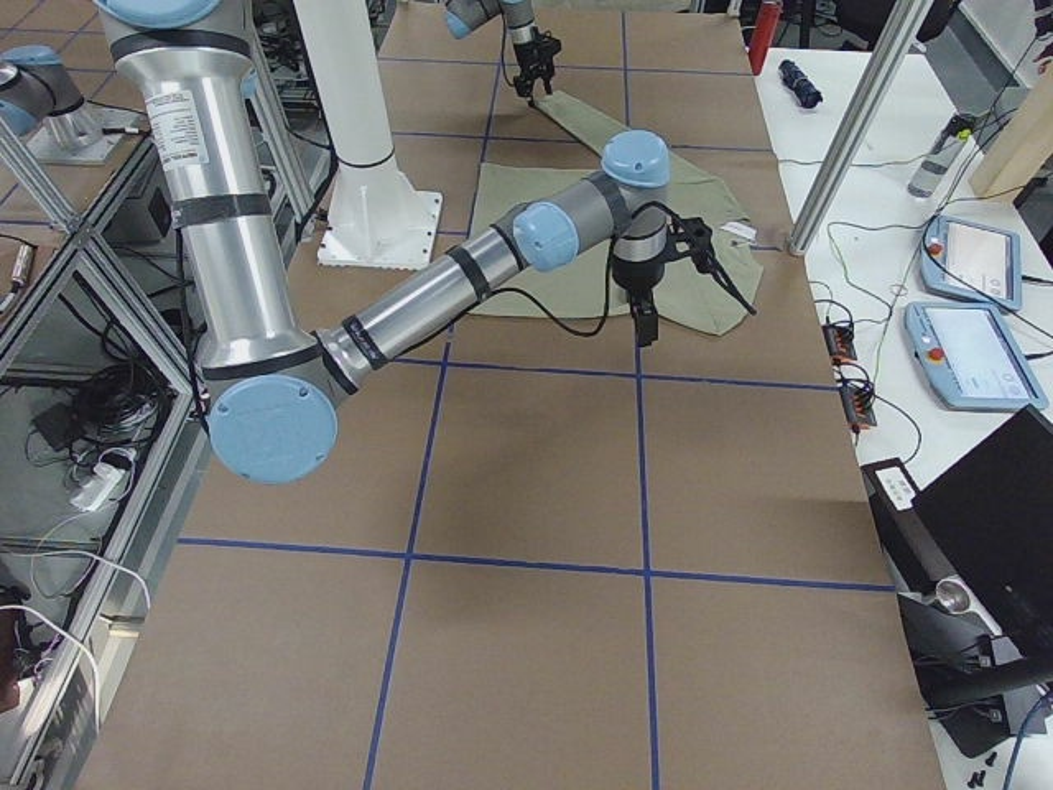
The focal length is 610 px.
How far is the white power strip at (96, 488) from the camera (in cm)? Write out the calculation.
Endpoints: (79, 509), (113, 466)
Physical size ≈ 16.8 cm
Size in pixels = sqrt((113 - 79)^2 + (509 - 466)^2) = 55 px
Depth = focal length * physical size / size in pixels = 610 * 16.8 / 55 = 186.3 cm
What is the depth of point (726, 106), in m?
1.812
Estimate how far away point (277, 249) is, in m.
0.613
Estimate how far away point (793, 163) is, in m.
1.820
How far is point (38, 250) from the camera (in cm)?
146.4
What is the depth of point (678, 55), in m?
1.989
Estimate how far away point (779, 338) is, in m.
1.296
